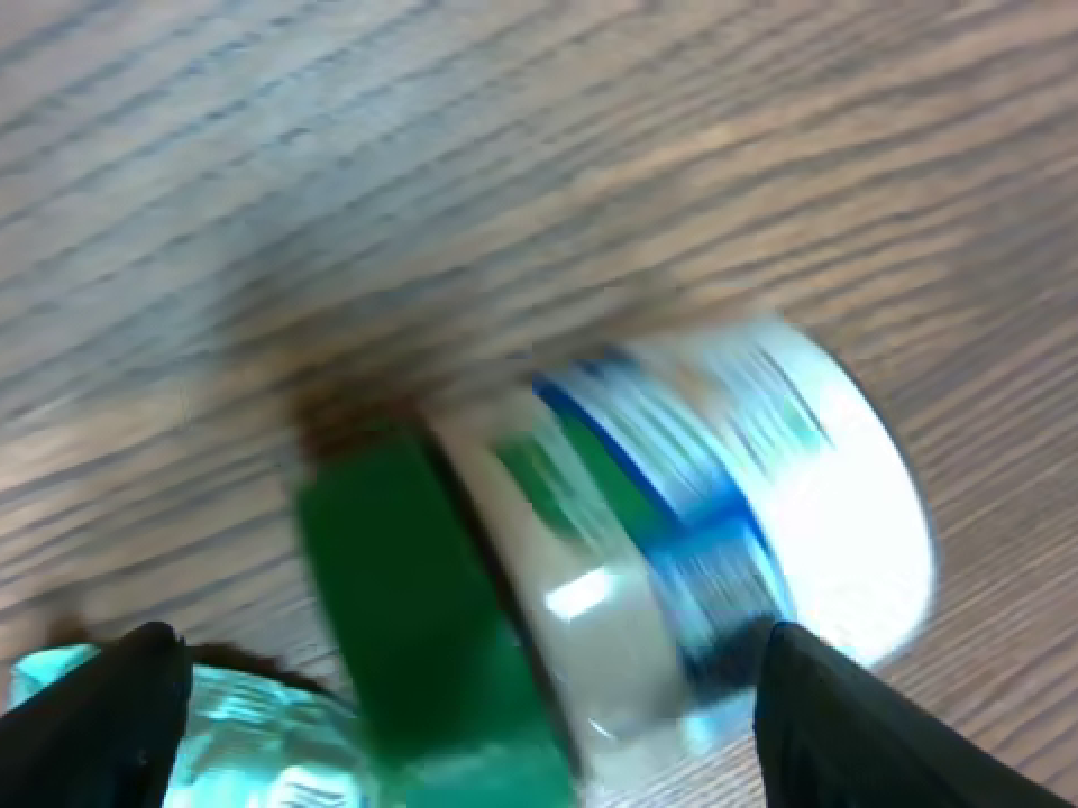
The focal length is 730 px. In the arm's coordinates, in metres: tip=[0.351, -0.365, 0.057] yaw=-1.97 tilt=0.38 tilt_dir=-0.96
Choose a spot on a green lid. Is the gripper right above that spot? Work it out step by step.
Green lid: at (414, 629)
Spot straight below the gripper: (456, 664)
Gap right in the picture ≈ -0.005 m
Gap up in the picture ≈ 0.003 m
Picture right, in the arm's axes = (cos(yaw), sin(yaw)) = (cos(-1.97), sin(-1.97)) = (-0.389, -0.921)
Picture up, in the arm's axes = (-sin(yaw), cos(yaw)) = (0.921, -0.389)
Move = gap right × picture right + gap up × picture up = -0.005 × (-0.389, -0.921) + 0.003 × (0.921, -0.389) = (0.005, 0.003) m
Goal = tip + move = (0.351, -0.365) + (0.005, 0.003) = (0.356, -0.362) m
Length of the move = √(0.005² + 0.003²) = 0.006 m
Lined up (within 0.02 m)? 0.006 < 0.02, so yes
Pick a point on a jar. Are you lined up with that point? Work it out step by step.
Jar: at (686, 539)
Spot straight below the gripper: (456, 664)
Gap right in the picture ≈ 0.031 m
Gap up in the picture ≈ 0.015 m
Picture right, in the arm's axes = (cos(yaw), sin(yaw)) = (cos(-1.97), sin(-1.97)) = (-0.389, -0.921)
Picture up, in the arm's axes = (-sin(yaw), cos(yaw)) = (0.921, -0.389)
Move = gap right × picture right + gap up × picture up = 0.031 × (-0.389, -0.921) + 0.015 × (0.921, -0.389) = (0.002, -0.034) m
Goal = tip + move = (0.351, -0.365) + (0.002, -0.034) = (0.353, -0.399) m
Length of the move = √(0.002² + (-0.034)²) = 0.034 m
Lined up (within 0.02 m)? 0.034 ≥ 0.02, so no
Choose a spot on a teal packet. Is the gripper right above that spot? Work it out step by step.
Teal packet: at (248, 730)
Spot straight below the gripper: (456, 664)
Gap right in the picture ≈ -0.031 m
Gap up in the picture ≈ -0.037 m
Picture right, in the arm's axes = (cos(yaw), sin(yaw)) = (cos(-1.97), sin(-1.97)) = (-0.389, -0.921)
Picture up, in the arm's axes = (-sin(yaw), cos(yaw)) = (0.921, -0.389)
Move = gap right × picture right + gap up × picture up = -0.031 × (-0.389, -0.921) + (-0.037) × (0.921, -0.389) = (-0.022, 0.043) m
Goal = tip + move = (0.351, -0.365) + (-0.022, 0.043) = (0.329, -0.322) m
Length of the move = √((-0.022)² + 0.043²) = 0.048 m
Lined up (within 0.02 m)? 0.048 ≥ 0.02, so no
